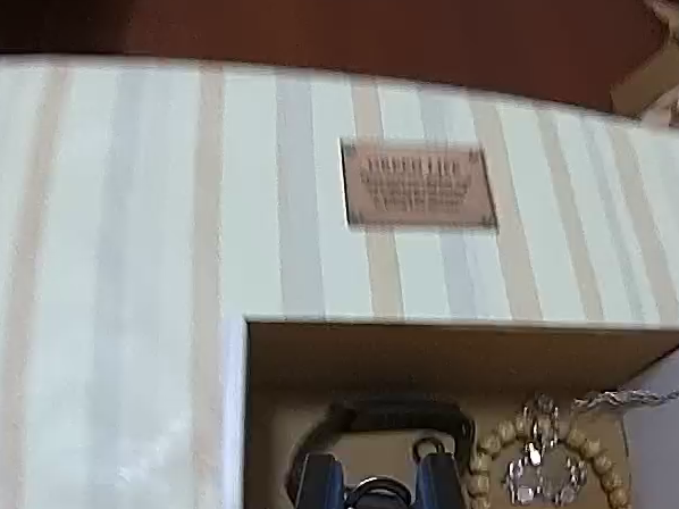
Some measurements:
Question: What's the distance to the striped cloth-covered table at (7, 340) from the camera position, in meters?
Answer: About 0.266 m

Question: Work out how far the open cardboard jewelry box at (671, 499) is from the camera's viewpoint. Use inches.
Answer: About 10.2 in

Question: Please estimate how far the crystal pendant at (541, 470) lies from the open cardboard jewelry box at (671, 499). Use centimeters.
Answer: About 5.8 cm

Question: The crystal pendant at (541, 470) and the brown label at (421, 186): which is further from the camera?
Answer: The brown label

